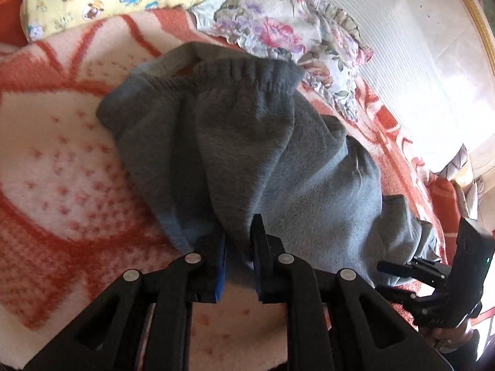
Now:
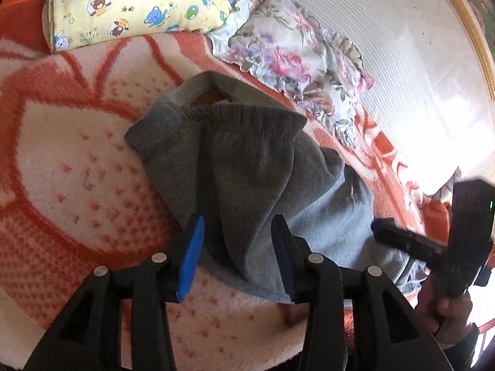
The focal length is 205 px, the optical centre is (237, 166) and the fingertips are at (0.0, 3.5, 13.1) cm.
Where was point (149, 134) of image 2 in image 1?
[119, 107]
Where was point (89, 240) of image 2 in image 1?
[58, 229]
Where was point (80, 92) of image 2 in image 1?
[55, 76]
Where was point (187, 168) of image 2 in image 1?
[158, 139]
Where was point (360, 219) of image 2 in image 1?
[367, 195]
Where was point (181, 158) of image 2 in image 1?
[151, 129]
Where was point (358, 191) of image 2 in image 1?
[363, 165]
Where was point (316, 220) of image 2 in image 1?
[318, 195]
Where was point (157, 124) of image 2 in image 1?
[127, 96]
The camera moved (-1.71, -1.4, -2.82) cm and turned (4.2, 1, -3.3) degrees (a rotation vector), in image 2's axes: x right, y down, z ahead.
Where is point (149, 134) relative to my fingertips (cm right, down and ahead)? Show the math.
Same point in image 1: (119, 107)
Lens distortion: too large to triangulate
Depth by eye ~ 17.4 cm
Right of the camera ~ -8.0 cm
Down from the camera ~ -2.9 cm
From the fingertips = (right, down, depth) - fingertips = (-8.0, -2.9, 17.4) - (0.0, 3.5, 13.1) = (-8.0, -6.4, 4.3) cm
Would the fingertips close on that exact spot? no
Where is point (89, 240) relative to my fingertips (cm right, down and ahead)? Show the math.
Same point in image 1: (58, 229)
Lens distortion: too large to triangulate
Depth by eye ~ 12.3 cm
Right of the camera ~ -11.8 cm
Down from the camera ~ 5.9 cm
From the fingertips = (right, down, depth) - fingertips = (-11.8, 5.9, 12.3) - (0.0, 3.5, 13.1) = (-11.8, 2.4, -0.8) cm
Would the fingertips close on that exact spot? no
